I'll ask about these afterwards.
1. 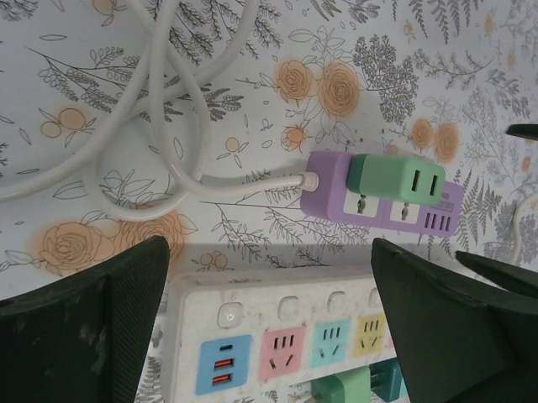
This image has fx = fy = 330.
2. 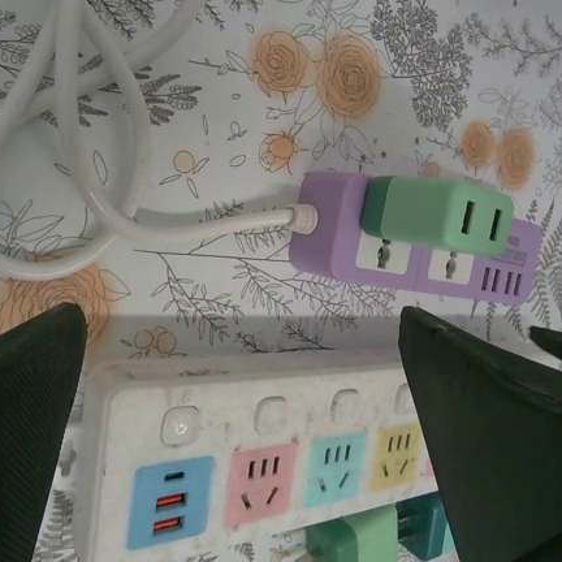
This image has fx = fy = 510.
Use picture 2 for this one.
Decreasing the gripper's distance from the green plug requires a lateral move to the right.
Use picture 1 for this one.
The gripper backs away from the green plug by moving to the left.
